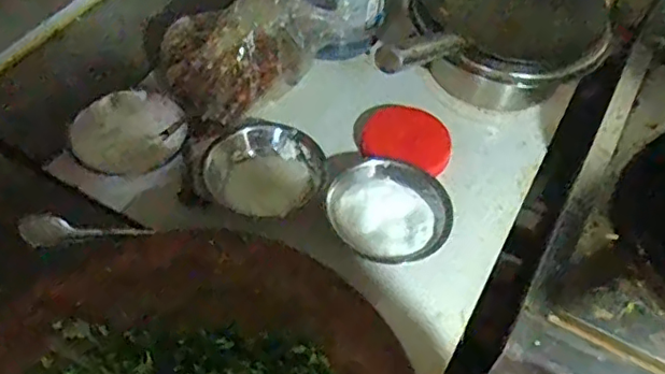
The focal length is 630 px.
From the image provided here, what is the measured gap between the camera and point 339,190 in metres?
0.821

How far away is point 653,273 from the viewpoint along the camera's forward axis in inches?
30.43

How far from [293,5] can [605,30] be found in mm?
521

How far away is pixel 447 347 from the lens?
75.1cm

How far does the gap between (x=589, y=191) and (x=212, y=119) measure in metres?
0.524

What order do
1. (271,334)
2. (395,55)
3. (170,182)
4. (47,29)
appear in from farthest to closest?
1. (47,29)
2. (170,182)
3. (395,55)
4. (271,334)

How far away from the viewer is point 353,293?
672mm

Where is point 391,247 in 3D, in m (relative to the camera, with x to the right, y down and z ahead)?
(0.074, 0.076, 0.787)

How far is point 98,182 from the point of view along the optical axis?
2.796 feet

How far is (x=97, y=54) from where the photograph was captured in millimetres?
1028

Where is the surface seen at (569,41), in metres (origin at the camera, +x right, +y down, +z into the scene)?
(0.393, -0.241, 1.037)

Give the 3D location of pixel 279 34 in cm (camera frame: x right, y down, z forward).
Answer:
(-7.5, -21.3, 87.7)

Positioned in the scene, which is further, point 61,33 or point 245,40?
point 61,33

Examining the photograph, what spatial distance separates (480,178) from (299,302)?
365mm

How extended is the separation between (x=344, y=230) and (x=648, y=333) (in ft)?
1.266

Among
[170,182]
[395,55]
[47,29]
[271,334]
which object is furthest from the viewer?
[47,29]

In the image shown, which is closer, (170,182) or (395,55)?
(395,55)

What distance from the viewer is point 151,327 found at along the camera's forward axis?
25.02 inches

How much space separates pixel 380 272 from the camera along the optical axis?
77.9 centimetres

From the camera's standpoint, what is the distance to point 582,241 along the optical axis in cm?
82.1

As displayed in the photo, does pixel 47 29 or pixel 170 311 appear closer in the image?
pixel 170 311

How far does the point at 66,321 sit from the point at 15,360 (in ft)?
0.187

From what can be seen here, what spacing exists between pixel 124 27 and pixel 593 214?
2.550ft
